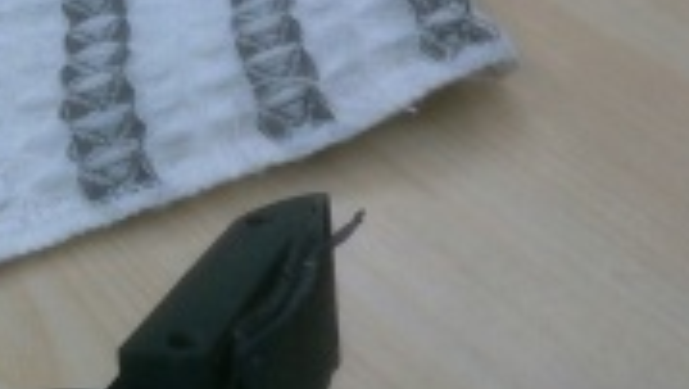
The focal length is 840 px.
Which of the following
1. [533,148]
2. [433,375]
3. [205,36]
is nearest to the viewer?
[433,375]

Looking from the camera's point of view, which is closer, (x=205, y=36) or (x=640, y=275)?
(x=640, y=275)

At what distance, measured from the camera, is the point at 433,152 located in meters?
0.167

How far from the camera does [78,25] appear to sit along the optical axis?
0.196 metres

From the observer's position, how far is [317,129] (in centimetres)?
16.7

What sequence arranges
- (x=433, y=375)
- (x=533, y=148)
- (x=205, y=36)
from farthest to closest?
(x=205, y=36) > (x=533, y=148) > (x=433, y=375)

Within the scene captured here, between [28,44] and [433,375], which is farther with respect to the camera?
[28,44]

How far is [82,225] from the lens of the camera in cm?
17.0

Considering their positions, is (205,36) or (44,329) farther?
(205,36)

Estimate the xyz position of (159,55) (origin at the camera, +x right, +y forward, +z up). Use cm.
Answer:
(-3.8, 18.7, 2.9)

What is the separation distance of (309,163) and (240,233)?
0.263 feet

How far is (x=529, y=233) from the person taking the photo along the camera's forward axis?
0.504 ft

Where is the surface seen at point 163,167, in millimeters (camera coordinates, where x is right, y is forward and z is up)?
(-34, 172, 5)

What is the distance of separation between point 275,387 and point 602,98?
0.112 meters

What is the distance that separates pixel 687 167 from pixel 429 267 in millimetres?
54

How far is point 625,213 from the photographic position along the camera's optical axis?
0.151 m

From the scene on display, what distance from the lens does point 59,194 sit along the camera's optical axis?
174mm

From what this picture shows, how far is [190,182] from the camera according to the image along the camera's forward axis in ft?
0.555

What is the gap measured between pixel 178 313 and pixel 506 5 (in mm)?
130

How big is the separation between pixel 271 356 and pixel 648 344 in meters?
0.083

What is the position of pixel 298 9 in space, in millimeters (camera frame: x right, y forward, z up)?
(-9, 185, 40)

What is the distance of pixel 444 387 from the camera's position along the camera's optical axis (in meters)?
0.141

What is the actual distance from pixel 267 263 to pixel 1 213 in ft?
0.348
